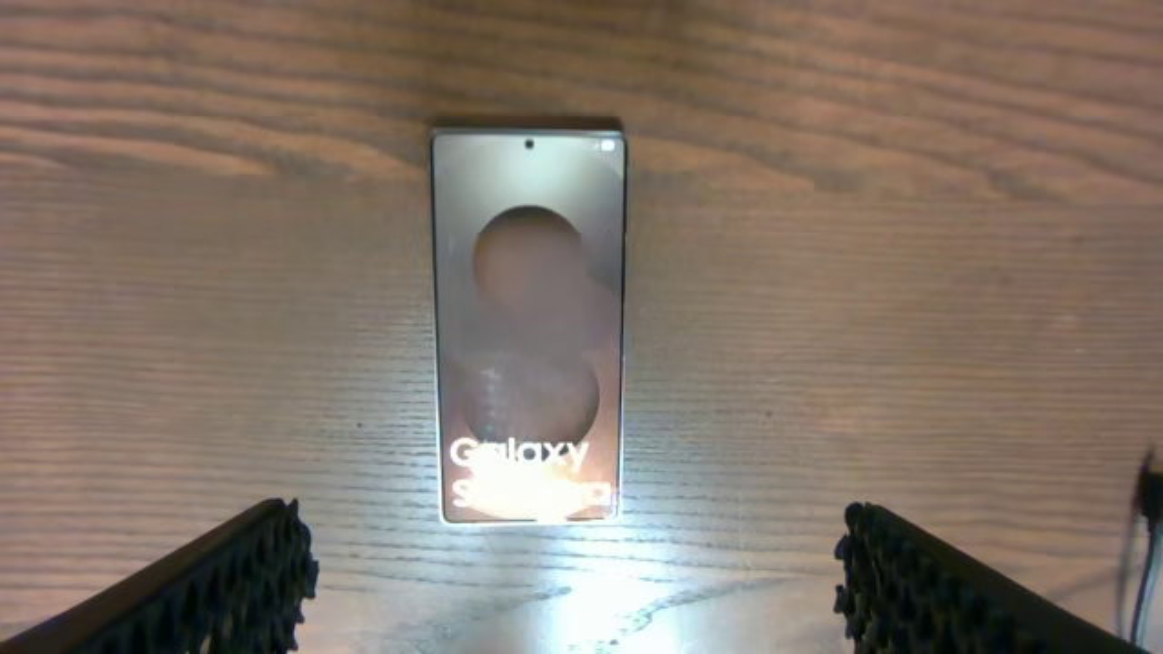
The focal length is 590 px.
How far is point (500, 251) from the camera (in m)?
0.235
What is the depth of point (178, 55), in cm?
21.9
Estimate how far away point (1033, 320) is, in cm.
27.3
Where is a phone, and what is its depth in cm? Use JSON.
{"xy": [527, 180], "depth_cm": 22.9}
